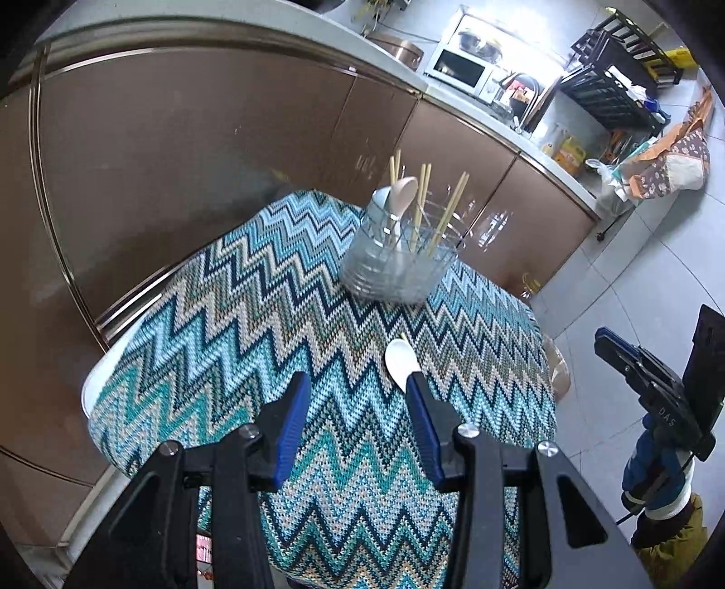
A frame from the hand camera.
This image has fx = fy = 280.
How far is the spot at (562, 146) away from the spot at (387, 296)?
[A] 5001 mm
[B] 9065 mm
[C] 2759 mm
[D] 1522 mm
[D] 1522 mm
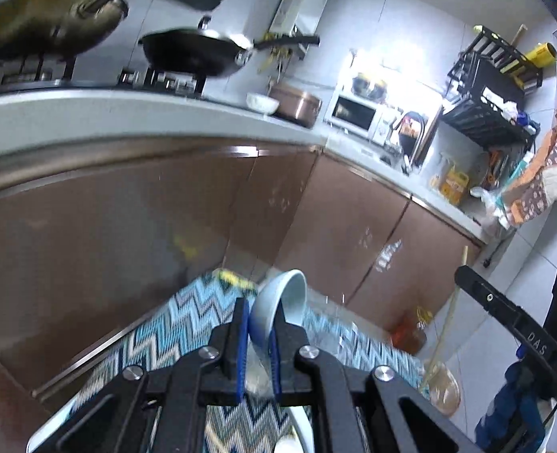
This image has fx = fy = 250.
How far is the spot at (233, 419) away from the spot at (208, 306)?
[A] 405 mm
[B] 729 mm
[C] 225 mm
[C] 225 mm
